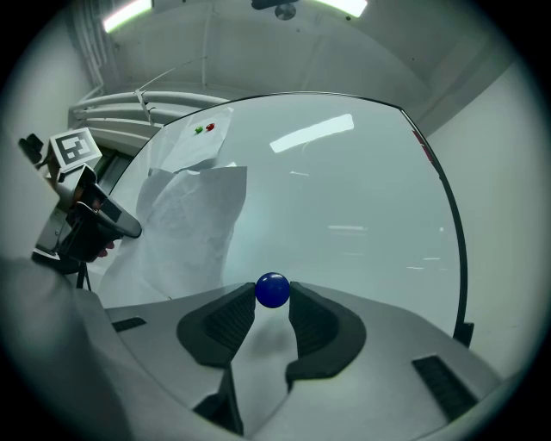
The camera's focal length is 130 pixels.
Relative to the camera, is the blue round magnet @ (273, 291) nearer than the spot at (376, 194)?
yes
